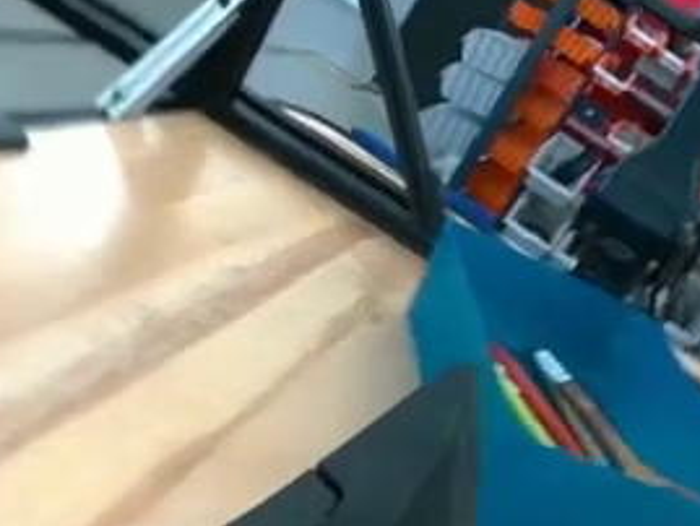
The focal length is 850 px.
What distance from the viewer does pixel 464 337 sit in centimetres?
45.9

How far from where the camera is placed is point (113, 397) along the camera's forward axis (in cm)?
38.3

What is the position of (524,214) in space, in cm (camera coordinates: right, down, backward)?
(50.7, -13.9, -239.2)

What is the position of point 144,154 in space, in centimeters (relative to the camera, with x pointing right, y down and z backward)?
(-13.6, -7.5, -61.8)

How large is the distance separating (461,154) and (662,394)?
2113 millimetres

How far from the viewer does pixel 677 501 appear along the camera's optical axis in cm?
38.2

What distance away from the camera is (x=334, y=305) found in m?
0.555

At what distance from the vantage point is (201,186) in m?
0.619

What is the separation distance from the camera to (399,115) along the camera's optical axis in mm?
684

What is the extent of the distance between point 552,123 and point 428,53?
152.3cm

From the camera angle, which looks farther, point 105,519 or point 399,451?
point 105,519

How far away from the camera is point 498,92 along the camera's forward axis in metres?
2.550

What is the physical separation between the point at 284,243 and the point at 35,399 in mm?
262

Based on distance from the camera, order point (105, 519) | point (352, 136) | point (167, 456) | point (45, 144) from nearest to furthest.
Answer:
1. point (105, 519)
2. point (167, 456)
3. point (45, 144)
4. point (352, 136)

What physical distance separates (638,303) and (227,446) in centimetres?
40.3

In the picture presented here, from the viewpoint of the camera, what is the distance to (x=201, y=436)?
0.386 m

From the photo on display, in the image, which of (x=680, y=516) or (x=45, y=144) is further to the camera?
(x=45, y=144)

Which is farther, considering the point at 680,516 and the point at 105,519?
the point at 680,516

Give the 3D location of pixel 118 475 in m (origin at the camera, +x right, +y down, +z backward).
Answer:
(-0.085, 0.081, -0.345)

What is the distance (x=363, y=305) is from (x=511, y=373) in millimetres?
110

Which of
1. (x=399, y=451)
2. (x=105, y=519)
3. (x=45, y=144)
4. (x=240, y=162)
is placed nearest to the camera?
(x=399, y=451)

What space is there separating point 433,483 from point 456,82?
8.737ft

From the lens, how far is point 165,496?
34.6 centimetres
